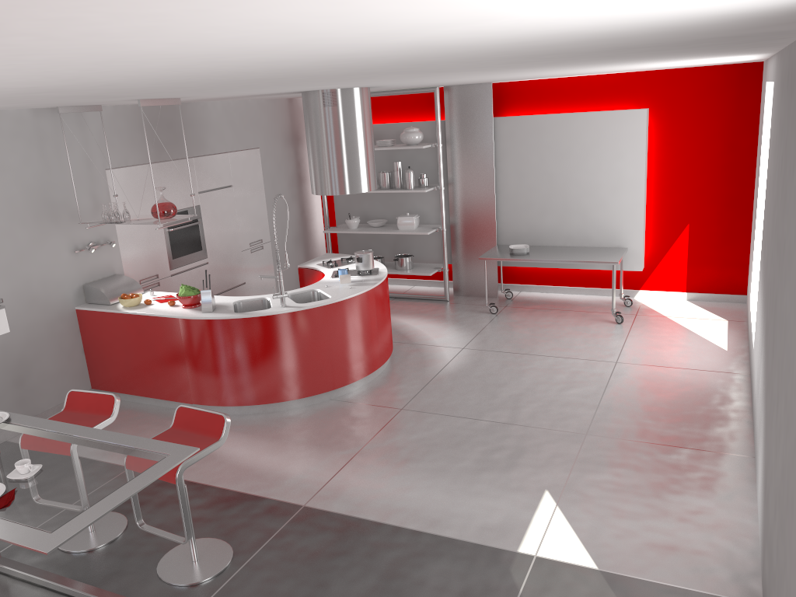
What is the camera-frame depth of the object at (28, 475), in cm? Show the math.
Edges: (6, 476), (41, 469)
True size across the view ≈ 15.7 cm
Size in the image = √((41 − 6)² + (476 − 469)²) = 36 px
Focal length ≈ 690 px
Depth = focal length × true size ÷ size in the image = 690 × 15.7 ÷ 36 = 300.9 cm
